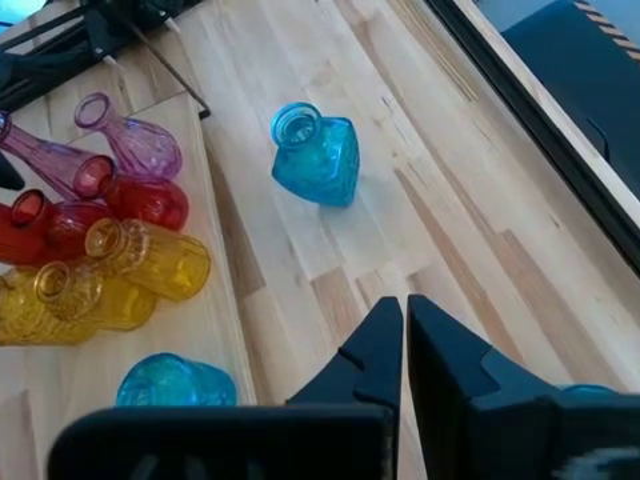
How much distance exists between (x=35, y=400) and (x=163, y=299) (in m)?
0.217

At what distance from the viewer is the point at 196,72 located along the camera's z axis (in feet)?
2.011

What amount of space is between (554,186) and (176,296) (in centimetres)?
38.5

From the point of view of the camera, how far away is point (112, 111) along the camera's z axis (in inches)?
16.53

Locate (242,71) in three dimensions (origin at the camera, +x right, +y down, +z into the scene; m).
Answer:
(-0.102, -0.225, 0.588)

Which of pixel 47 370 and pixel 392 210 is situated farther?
pixel 47 370

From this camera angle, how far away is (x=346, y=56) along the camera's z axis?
0.542 m

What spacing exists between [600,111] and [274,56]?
113.8cm

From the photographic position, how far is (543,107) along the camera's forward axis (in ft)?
1.407

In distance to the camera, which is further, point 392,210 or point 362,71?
point 362,71

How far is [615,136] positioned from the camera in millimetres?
1204

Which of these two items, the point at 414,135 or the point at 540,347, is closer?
the point at 540,347

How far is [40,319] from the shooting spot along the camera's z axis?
40.4 centimetres

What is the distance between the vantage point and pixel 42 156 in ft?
1.352

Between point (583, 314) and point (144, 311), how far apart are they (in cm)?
41.7

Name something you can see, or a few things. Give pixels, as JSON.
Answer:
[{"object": "cyan glass vase", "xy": [315, 155]}]

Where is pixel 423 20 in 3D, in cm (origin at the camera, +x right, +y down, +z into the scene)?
(12.7, -27.0, 52.1)

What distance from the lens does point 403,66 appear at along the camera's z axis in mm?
510
